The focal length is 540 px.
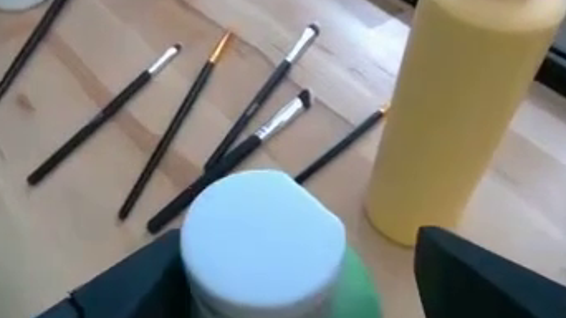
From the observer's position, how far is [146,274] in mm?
81

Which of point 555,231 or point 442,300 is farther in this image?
point 555,231

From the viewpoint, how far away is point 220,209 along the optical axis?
0.090 metres

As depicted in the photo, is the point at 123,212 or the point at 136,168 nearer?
the point at 123,212

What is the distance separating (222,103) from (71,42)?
12.4 cm

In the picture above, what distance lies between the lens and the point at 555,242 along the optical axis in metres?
0.282

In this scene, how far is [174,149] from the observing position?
0.313 metres

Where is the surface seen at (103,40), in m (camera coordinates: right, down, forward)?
(-0.127, -0.084, 0.375)

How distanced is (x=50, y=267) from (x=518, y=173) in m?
0.259

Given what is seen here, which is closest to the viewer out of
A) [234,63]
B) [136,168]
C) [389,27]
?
[136,168]

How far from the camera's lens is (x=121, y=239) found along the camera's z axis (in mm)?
271

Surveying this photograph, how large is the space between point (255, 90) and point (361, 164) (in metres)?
0.087

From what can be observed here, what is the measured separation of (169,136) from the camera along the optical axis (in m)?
0.316

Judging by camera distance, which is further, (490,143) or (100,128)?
(100,128)

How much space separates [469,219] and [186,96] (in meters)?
0.181

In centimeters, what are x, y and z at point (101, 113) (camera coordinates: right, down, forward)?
(-11.1, -2.8, 32.4)

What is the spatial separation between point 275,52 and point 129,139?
0.121m

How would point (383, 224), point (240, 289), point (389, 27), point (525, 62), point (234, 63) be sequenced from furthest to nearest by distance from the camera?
point (389, 27) → point (234, 63) → point (383, 224) → point (525, 62) → point (240, 289)

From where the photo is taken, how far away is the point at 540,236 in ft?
0.935

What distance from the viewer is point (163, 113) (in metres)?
0.331

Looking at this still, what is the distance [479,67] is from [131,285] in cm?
15.3

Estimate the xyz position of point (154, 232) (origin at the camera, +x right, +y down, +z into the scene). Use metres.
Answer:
(-0.066, 0.038, 0.274)

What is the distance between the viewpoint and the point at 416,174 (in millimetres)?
241
